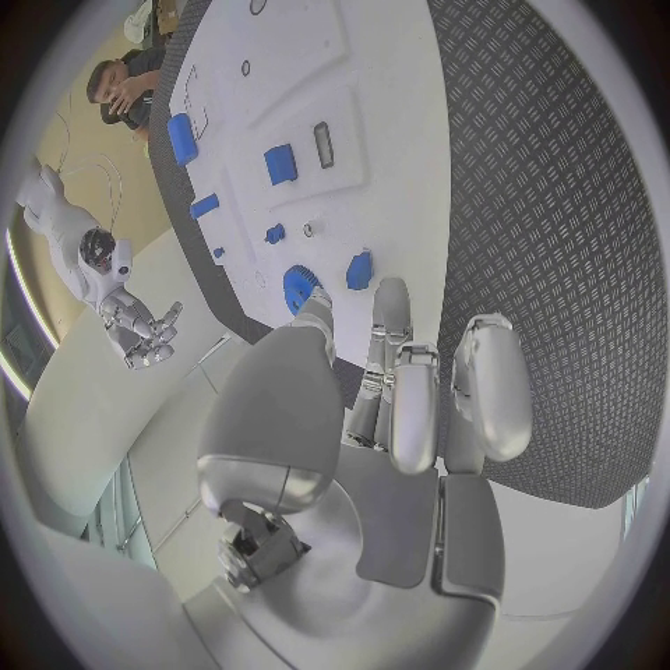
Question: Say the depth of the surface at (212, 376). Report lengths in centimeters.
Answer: The depth is 127.7 cm.

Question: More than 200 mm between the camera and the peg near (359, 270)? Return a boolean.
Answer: false

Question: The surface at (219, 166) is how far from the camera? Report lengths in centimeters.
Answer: Looks like 17.4 cm.

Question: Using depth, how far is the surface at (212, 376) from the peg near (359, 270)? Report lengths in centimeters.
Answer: roughly 154.4 cm

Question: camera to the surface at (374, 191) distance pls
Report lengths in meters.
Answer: Approximately 0.108 m.

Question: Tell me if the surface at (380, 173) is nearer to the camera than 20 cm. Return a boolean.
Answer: true

